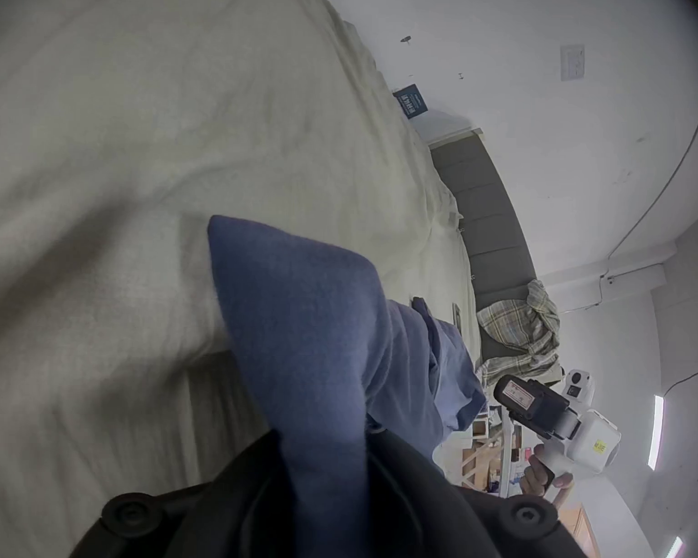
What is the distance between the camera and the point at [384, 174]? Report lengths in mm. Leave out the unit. 313
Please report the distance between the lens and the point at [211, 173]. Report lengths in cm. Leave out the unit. 8.7
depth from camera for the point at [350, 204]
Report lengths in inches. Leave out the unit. 7.8
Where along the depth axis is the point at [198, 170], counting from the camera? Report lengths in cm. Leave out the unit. 8.1
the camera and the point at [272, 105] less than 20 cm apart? Yep
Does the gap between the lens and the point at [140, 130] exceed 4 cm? Yep
